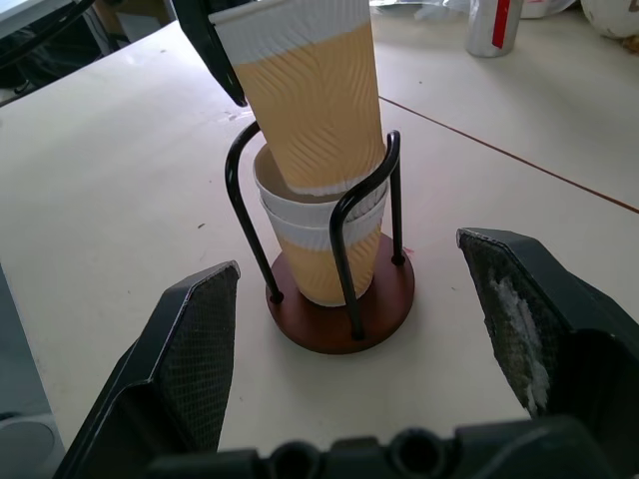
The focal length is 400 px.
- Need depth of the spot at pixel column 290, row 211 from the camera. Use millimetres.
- The depth is 184 millimetres.
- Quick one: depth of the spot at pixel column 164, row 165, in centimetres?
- About 40.9 centimetres from the camera.
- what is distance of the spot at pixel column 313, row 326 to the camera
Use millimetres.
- Depth: 255 millimetres.
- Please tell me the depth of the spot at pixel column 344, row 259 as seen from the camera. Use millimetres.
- Depth: 183 millimetres.
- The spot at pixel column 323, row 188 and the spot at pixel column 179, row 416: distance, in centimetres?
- Around 12.7 centimetres.
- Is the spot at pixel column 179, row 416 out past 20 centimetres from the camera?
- no
